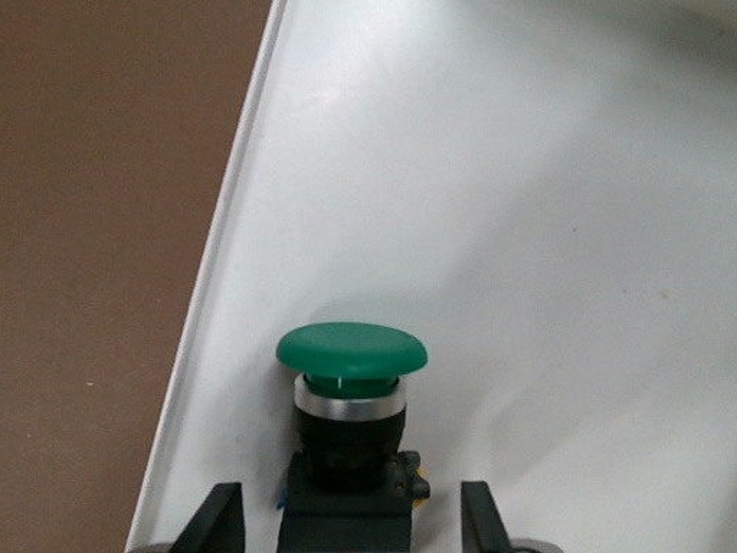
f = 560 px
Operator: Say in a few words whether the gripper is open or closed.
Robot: It is open.
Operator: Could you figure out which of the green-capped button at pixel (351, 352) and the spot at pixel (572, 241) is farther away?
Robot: spot at pixel (572, 241)
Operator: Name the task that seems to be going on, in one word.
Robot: Grasping
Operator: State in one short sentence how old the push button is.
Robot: The photo can't show how old the push button is.
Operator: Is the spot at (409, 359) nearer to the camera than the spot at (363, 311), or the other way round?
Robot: spot at (409, 359)
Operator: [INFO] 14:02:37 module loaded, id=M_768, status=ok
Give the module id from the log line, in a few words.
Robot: Module id M_768
